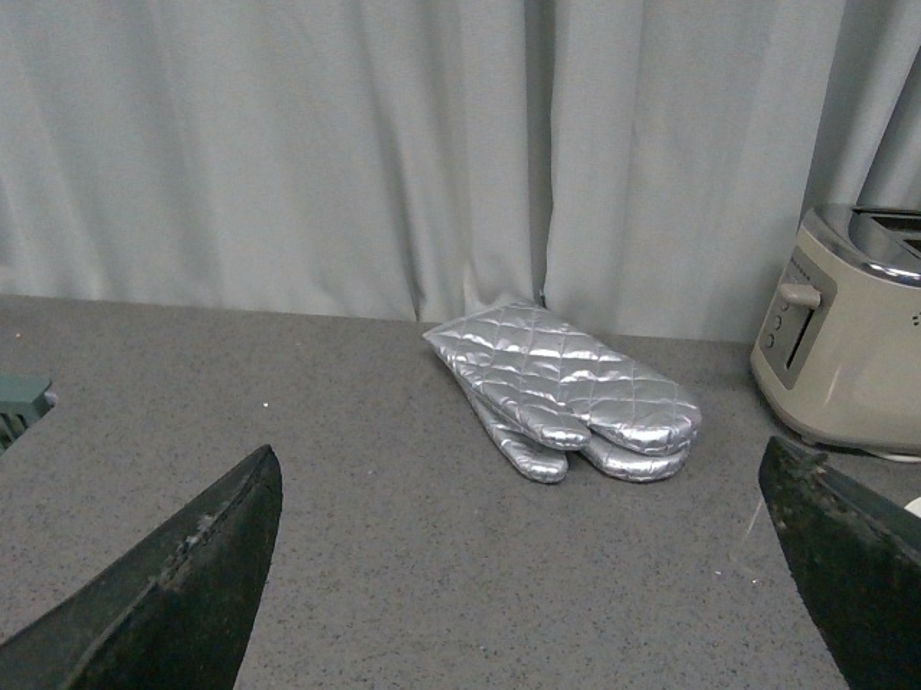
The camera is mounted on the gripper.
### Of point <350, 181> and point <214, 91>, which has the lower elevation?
point <350, 181>

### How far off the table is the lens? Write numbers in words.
fourteen inches

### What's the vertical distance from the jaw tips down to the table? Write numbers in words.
eleven inches

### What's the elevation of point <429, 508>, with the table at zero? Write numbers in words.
zero inches

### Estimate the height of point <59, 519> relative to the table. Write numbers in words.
zero inches

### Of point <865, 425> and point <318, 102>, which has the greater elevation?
point <318, 102>

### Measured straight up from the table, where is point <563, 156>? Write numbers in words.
eight inches

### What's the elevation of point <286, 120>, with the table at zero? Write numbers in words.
nine inches

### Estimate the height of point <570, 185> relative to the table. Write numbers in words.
seven inches

